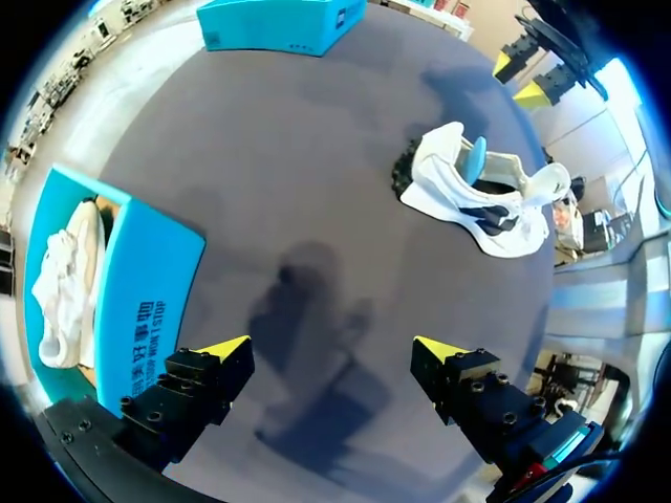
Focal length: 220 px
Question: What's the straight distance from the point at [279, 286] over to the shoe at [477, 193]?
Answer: approx. 24.7 cm

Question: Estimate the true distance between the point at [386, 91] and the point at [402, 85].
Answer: approx. 5.2 cm

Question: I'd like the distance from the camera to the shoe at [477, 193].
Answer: approx. 20.0 cm

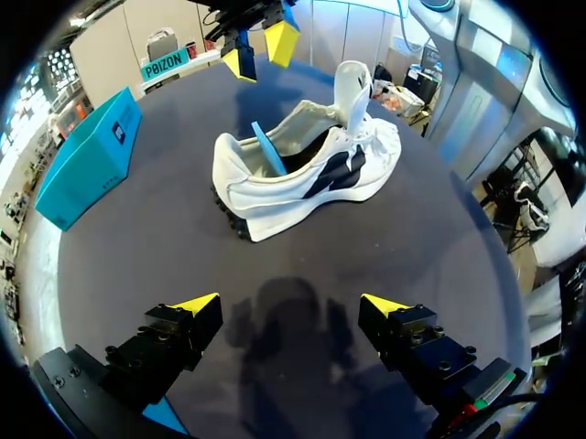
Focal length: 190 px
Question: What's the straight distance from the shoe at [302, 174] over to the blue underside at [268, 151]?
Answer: approx. 4.2 cm

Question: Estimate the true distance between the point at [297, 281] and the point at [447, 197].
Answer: approx. 30.4 cm

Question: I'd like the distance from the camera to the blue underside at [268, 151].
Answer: approx. 14.7 cm

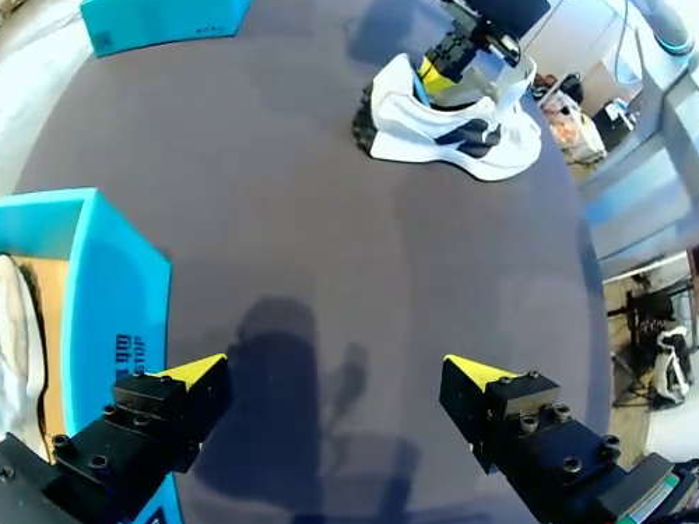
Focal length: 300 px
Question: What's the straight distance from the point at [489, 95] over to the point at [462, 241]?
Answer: approx. 19.4 cm

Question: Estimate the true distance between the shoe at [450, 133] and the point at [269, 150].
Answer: approx. 21.0 cm

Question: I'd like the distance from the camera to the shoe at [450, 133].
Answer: approx. 30.0 cm

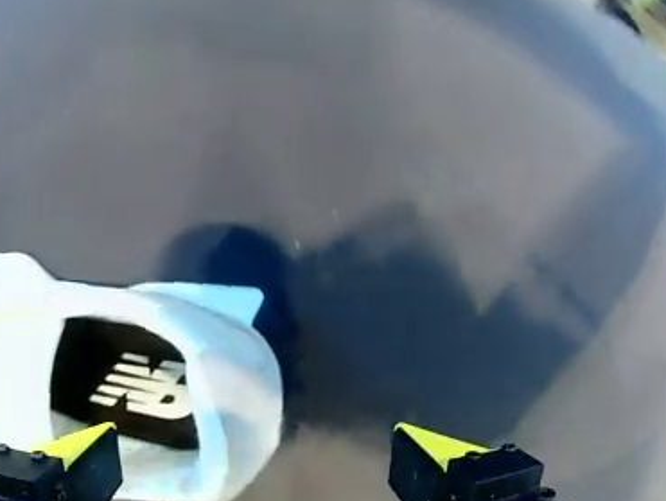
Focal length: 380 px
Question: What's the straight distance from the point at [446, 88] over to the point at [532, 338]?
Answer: approx. 18.4 cm

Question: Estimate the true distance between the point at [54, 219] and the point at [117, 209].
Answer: approx. 4.5 cm

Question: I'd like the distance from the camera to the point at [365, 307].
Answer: approx. 22.0 cm

